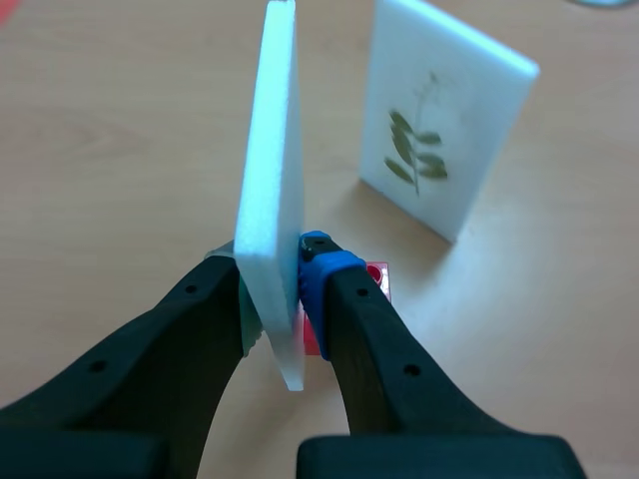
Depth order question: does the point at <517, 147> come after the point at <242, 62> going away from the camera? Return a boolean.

false

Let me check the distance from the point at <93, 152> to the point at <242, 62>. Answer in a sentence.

Taking depth into account, the point at <93, 152> and the point at <242, 62> are 12.1 centimeters apart.

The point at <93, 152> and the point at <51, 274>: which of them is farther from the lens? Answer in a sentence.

As for the point at <93, 152> and the point at <51, 274>, the farther away is the point at <93, 152>.

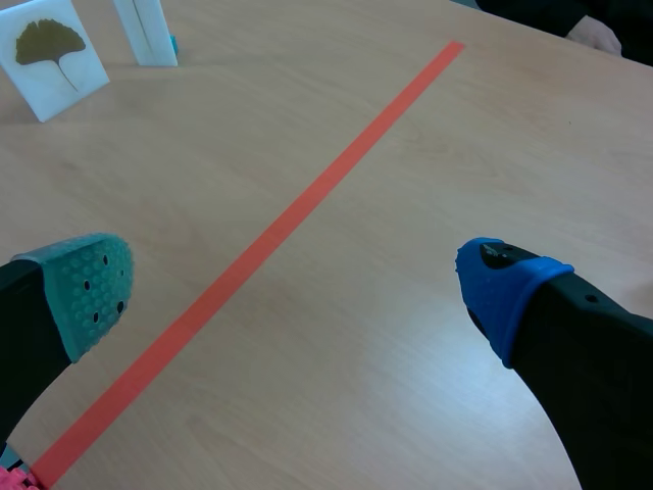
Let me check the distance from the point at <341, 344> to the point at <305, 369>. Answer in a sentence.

Taking depth into account, the point at <341, 344> and the point at <305, 369> are 3.2 centimeters apart.

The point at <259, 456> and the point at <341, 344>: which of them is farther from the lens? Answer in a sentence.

As for the point at <259, 456> and the point at <341, 344>, the farther away is the point at <341, 344>.

